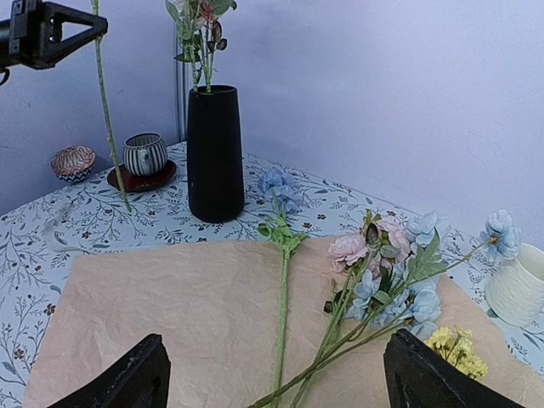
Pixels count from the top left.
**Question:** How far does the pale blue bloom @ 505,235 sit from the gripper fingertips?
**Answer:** 32.6 centimeters

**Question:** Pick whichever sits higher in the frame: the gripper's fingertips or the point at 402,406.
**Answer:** The gripper's fingertips

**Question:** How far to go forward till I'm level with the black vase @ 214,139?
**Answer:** 34.2 centimeters

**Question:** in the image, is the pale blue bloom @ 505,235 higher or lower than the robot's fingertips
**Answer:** Higher

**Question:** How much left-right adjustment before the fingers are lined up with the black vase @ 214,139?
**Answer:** Left 8.4 centimeters

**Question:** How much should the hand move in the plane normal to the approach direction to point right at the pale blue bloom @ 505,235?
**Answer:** Right 27.6 centimeters, down 6.3 centimeters

